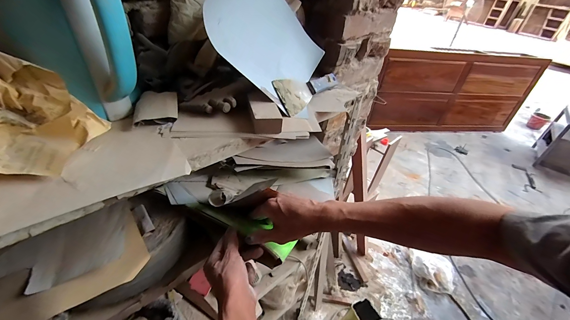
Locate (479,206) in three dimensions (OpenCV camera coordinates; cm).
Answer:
(25.6, 6.1, 32.9)

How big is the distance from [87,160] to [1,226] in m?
0.11

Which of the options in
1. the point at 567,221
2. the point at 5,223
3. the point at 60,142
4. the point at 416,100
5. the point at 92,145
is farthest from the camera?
the point at 416,100

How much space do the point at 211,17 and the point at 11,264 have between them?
0.45m

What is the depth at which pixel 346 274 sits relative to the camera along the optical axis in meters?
1.46

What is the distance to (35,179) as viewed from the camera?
0.947 feet

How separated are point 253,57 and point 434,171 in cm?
230.1

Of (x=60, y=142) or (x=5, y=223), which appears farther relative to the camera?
(x=60, y=142)

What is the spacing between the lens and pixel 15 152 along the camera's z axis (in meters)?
0.29

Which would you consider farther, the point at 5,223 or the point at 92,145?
the point at 92,145

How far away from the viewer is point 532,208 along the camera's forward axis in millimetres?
1946

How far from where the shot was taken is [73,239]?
1.250 feet

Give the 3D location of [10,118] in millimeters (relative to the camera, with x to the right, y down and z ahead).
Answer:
(-328, -49, 298)

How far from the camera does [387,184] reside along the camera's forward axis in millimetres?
2049

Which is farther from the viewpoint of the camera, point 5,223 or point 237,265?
point 237,265

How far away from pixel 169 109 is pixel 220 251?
0.25 m

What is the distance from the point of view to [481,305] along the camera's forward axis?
4.513ft

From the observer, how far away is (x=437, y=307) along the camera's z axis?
137.9cm

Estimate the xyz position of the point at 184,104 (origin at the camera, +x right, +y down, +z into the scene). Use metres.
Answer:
(-0.174, -0.097, 0.434)

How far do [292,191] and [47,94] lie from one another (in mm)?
474

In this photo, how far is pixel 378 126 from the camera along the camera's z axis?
260.8 cm

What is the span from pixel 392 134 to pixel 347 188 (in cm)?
145.3

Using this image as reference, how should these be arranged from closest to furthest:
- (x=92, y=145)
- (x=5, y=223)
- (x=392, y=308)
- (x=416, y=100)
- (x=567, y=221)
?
1. (x=5, y=223)
2. (x=567, y=221)
3. (x=92, y=145)
4. (x=392, y=308)
5. (x=416, y=100)
